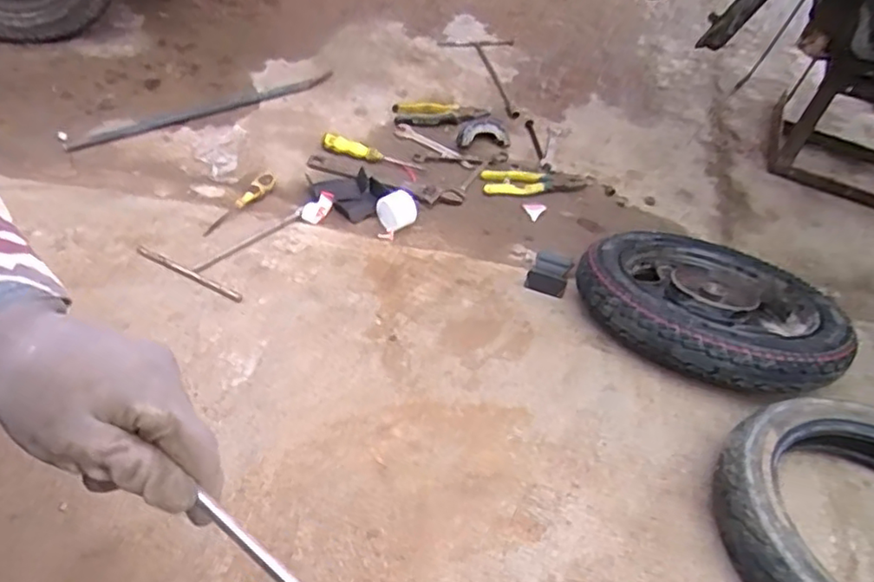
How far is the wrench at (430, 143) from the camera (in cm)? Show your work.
Opposite edges: (394, 128), (472, 168)
Actual size across the line of sight ≈ 17.0 cm
Size in the image = √((472 - 394)² + (168 - 128)²) = 88 px
Focal length ≈ 620 px
Depth = focal length · actual size / size in the image = 620 · 17.0 / 88 = 119.8 cm
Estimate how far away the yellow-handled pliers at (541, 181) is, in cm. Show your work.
Opposite edges: (481, 180), (589, 182)
Actual size across the line of sight ≈ 20.1 cm
Size in the image = √((589 - 481)² + (182 - 180)²) = 108 px
Depth = focal length · actual size / size in the image = 620 · 20.1 / 108 = 115.4 cm
